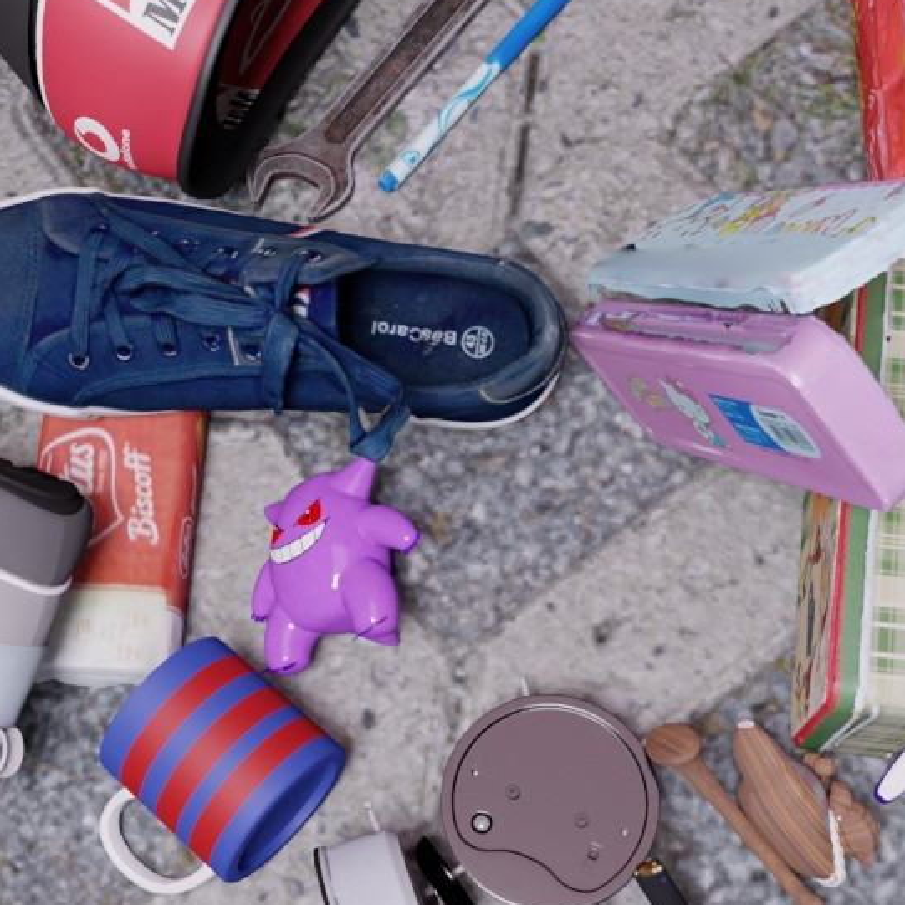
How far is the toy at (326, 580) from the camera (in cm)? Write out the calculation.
Edge pixels: (304, 481), (304, 670)
Actual size ~ 8.4 cm
Apparent size = 670 - 481 = 189 px
Focal length ~ 1530 px
Depth = focal length * actual size / apparent size = 1530 * 8.4 / 189 = 68.0 cm
